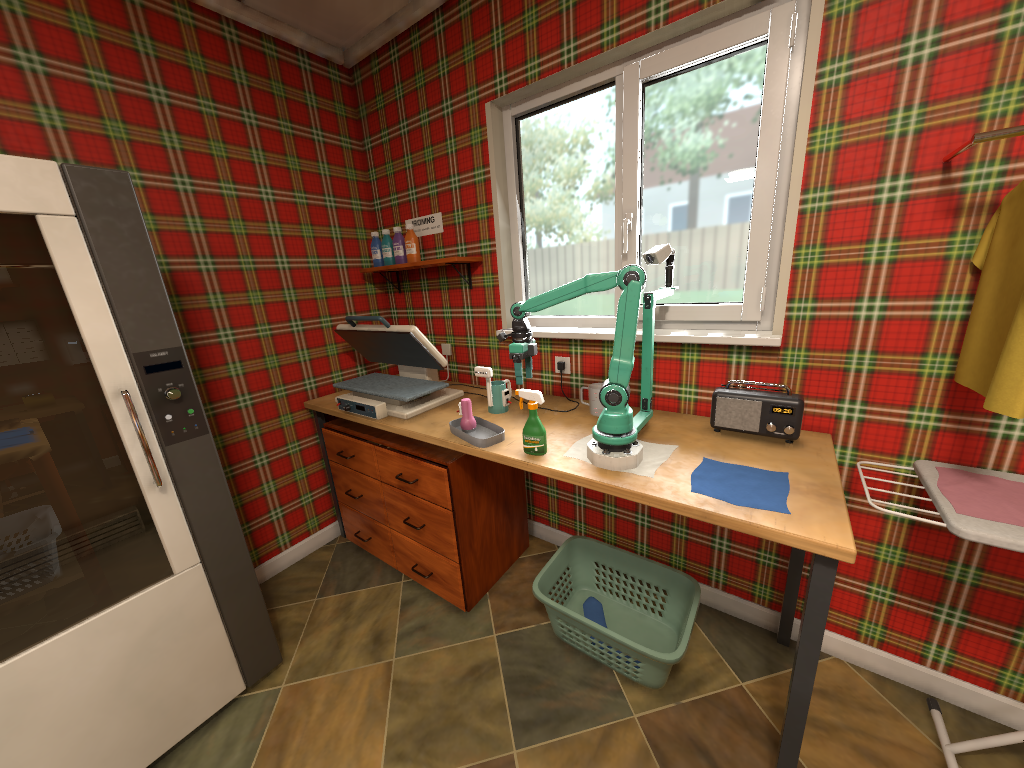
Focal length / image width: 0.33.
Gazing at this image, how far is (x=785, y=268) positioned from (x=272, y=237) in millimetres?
2245

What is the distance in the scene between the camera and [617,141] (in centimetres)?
148.6

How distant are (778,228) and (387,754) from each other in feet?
7.207

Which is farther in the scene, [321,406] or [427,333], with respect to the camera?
[427,333]

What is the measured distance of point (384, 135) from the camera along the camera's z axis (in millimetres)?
2087

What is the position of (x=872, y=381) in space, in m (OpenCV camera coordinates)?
(1.131, -0.008, 1.166)

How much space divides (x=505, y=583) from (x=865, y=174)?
82.09 inches

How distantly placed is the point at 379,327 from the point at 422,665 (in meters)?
1.459

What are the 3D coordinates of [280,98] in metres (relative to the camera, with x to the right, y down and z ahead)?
(-1.153, -1.422, 1.852)

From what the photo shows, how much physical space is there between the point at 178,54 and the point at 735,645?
332.4 centimetres

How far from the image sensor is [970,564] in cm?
114.5

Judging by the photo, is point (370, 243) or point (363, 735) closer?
point (363, 735)

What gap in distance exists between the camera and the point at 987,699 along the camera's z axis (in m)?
1.196

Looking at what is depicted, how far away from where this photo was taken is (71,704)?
1062mm

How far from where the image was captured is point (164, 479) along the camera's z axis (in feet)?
3.859

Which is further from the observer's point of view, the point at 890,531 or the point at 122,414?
the point at 890,531

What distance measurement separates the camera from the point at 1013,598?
1.110 meters

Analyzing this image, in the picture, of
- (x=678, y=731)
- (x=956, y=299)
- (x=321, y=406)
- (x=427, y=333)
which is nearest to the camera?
(x=956, y=299)

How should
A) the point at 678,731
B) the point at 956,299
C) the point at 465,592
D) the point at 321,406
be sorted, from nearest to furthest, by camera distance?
the point at 956,299 → the point at 678,731 → the point at 465,592 → the point at 321,406

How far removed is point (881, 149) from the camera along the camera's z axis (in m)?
1.029

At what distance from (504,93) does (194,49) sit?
1.325 metres

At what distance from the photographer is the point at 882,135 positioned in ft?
3.351

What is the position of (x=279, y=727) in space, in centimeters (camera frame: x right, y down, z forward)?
(-83.1, 122.8, 132.8)
